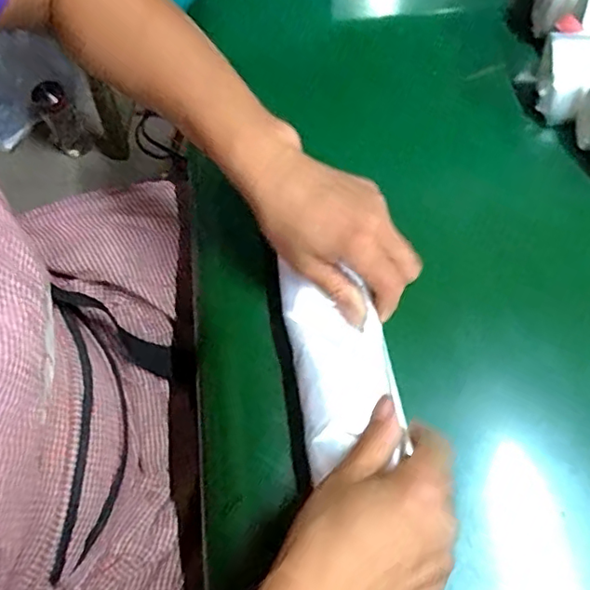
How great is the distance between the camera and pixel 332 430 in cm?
33.4

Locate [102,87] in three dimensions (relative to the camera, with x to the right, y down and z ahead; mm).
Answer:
(-386, -416, 1131)

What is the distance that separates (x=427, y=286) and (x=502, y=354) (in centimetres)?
10.9

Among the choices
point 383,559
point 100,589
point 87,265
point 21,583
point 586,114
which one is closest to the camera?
point 383,559

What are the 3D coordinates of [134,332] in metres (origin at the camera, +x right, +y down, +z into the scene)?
(-0.144, 0.034, 0.505)

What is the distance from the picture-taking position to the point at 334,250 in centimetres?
34.2

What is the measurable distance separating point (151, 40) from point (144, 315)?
243 millimetres

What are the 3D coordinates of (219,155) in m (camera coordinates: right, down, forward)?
(-0.048, -0.087, 0.353)

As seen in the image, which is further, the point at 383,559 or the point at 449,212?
the point at 449,212

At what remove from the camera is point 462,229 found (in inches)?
22.77

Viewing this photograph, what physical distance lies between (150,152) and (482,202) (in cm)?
93.6

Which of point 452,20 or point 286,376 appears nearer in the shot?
point 286,376

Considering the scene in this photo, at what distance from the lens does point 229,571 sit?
34.3 centimetres

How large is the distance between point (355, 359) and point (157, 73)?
219 millimetres

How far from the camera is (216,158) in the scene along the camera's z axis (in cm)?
35.4

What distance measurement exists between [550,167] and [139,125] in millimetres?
1029

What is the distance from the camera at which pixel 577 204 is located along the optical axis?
478 millimetres

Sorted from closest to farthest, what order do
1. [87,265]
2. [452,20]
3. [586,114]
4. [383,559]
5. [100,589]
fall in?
[383,559] < [100,589] < [586,114] < [87,265] < [452,20]

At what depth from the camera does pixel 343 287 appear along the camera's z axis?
355mm

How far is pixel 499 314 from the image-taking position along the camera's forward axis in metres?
0.57

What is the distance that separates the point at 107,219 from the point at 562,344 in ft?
1.43

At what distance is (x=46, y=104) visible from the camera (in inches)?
45.88

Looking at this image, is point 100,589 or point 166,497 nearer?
point 100,589
